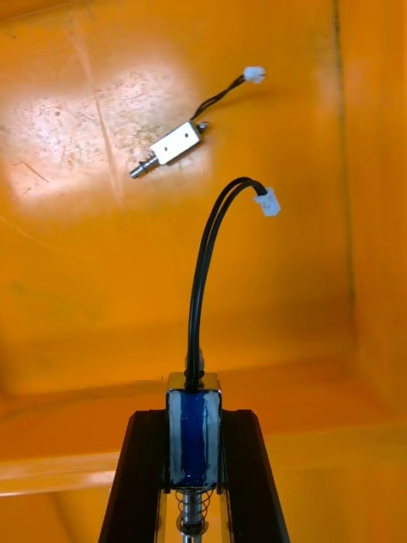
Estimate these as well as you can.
[INFO] the spot at (x=175, y=99) depth (from camera): 21.0 cm
[INFO] the spot at (x=95, y=523) depth estimate: 33.6 cm
[INFO] more distant of the spot at (x=198, y=101) / the spot at (x=27, y=305): The spot at (x=27, y=305)
[INFO] the spot at (x=224, y=103) depth from viewpoint: 20.9 cm
[INFO] the spot at (x=253, y=259) observed depth: 23.9 cm
[INFO] est. distance the spot at (x=198, y=101) to the spot at (x=224, y=103): 1.6 cm
[INFO] the spot at (x=167, y=145) z-depth: 20.5 cm
